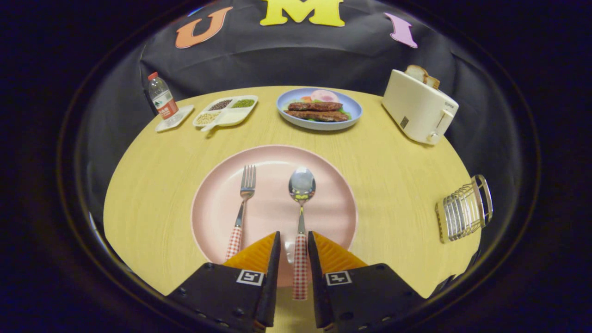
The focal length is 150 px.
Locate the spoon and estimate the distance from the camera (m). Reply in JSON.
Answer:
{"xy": [301, 208], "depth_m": 0.183}

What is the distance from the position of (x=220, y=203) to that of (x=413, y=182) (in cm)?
32.4

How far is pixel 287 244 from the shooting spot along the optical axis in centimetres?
15.1

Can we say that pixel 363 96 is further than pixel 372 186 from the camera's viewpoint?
Yes

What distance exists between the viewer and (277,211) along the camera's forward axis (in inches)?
7.11

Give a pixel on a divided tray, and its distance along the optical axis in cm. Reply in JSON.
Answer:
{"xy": [226, 111], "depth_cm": 31.8}

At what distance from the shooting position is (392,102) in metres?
0.326

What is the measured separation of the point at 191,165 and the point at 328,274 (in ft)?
0.962

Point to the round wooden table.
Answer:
(152,185)

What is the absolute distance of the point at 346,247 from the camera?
0.136 metres

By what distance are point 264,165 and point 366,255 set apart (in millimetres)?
207

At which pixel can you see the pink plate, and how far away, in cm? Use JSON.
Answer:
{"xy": [217, 203], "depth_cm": 17.7}

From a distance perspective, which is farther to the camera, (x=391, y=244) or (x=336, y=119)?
(x=336, y=119)

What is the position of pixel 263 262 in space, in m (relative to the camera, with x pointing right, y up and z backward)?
(-0.026, -0.076, -0.084)

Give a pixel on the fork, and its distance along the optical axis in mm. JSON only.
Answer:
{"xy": [243, 203], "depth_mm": 182}

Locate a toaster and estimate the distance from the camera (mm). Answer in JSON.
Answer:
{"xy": [418, 109], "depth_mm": 226}

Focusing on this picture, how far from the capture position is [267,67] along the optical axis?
46.6cm

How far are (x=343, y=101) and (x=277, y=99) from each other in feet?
0.604

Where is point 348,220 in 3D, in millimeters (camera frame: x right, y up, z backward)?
(59, -71, -163)

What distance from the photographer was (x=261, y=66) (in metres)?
0.458

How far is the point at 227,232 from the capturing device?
0.506ft

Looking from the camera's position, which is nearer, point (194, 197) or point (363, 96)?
point (194, 197)

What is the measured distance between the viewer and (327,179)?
20.5 centimetres
